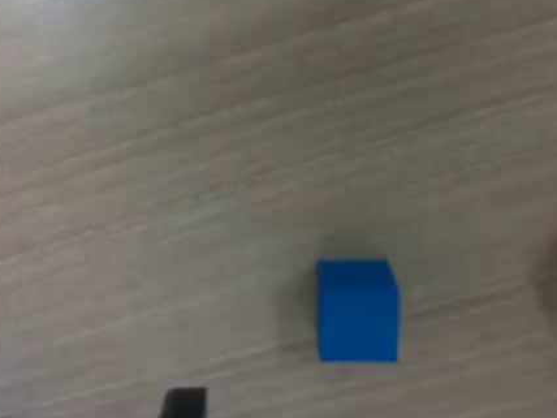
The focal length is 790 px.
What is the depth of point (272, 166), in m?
0.273
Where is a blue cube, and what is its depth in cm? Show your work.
Pixel: (357, 288)
Edge pixels: (357, 261), (357, 361)
Size in the image = 361 - 261 = 100 px
Real size ≈ 3.4 cm
Depth = focal length * real size / size in the image = 790 * 3.4 / 100 = 26.9 cm
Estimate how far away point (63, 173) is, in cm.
27.4
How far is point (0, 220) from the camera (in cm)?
27.7
